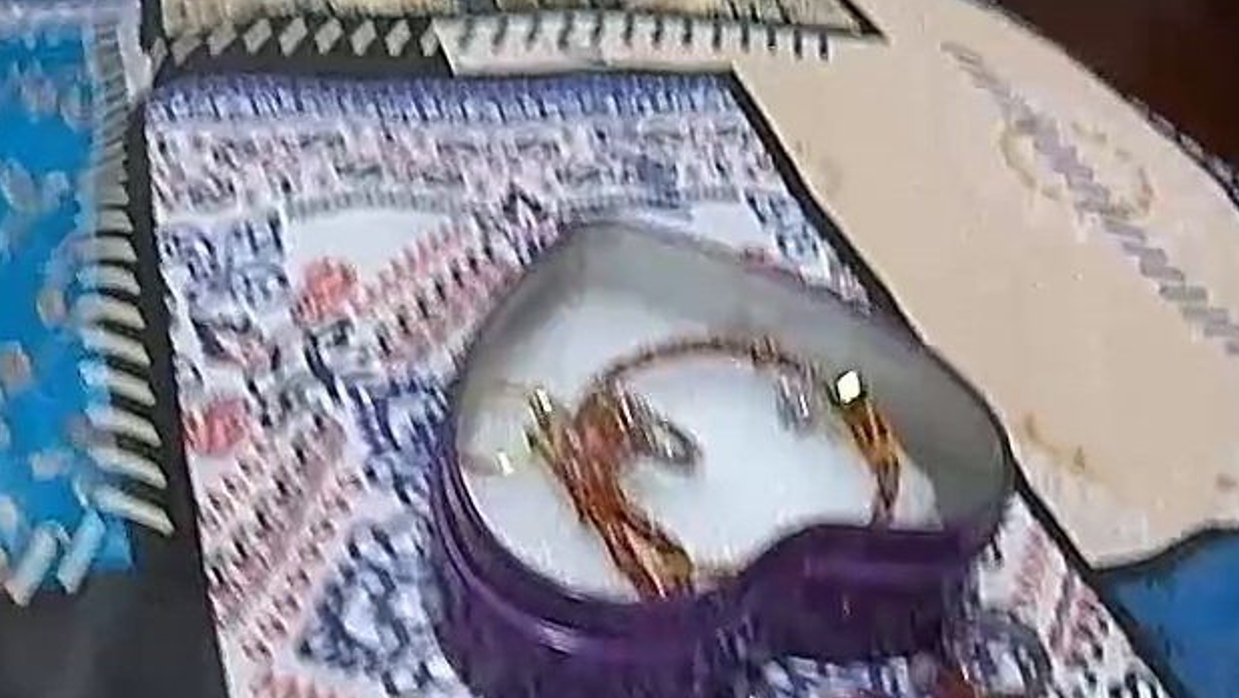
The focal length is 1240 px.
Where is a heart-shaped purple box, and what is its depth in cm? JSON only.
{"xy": [574, 660], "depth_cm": 18.1}
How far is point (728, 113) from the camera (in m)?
0.337
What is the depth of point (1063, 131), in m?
0.381
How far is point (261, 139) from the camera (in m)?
0.283
